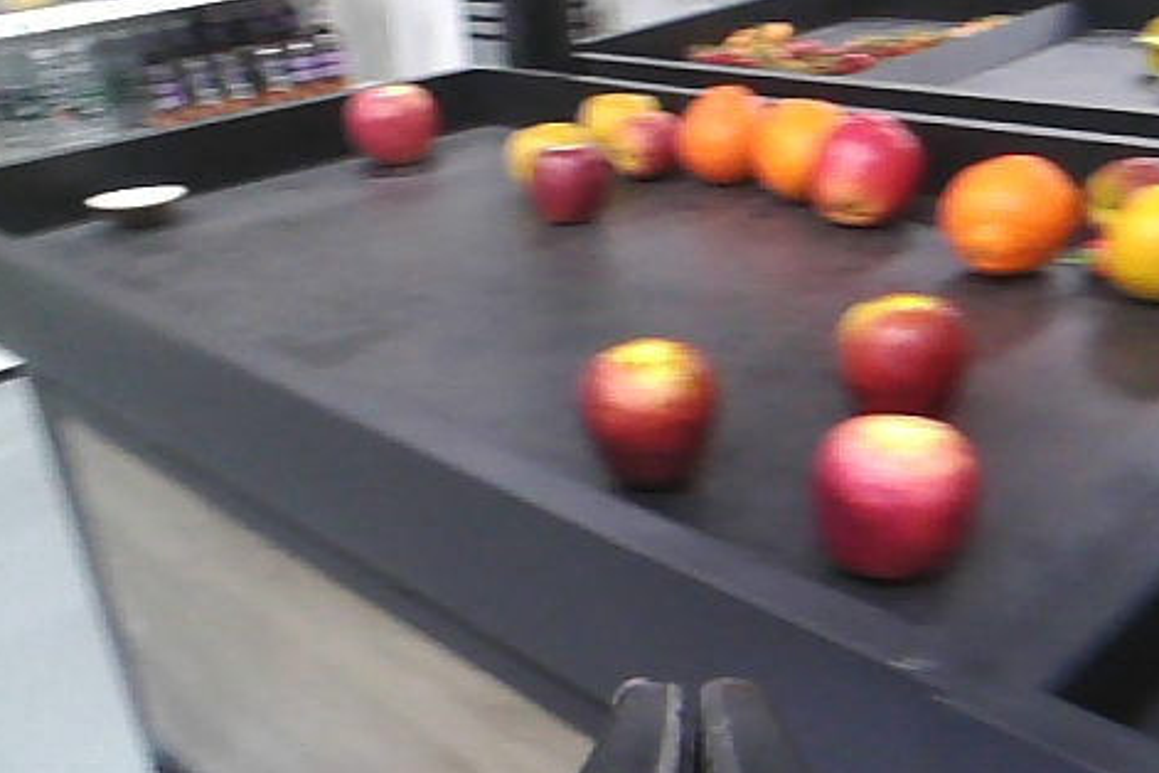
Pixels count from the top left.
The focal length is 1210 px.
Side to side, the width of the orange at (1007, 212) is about 3.8 inches.
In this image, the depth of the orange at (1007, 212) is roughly 36.6 inches.
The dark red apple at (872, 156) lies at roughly 42.1 inches from the camera.
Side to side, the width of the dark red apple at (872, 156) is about 3.6 inches.
